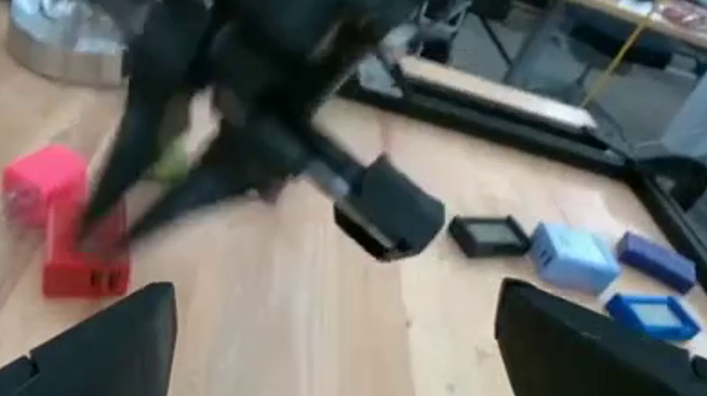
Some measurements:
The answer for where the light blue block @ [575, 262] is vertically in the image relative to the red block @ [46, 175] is down.
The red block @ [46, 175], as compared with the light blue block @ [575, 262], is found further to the left in the image.
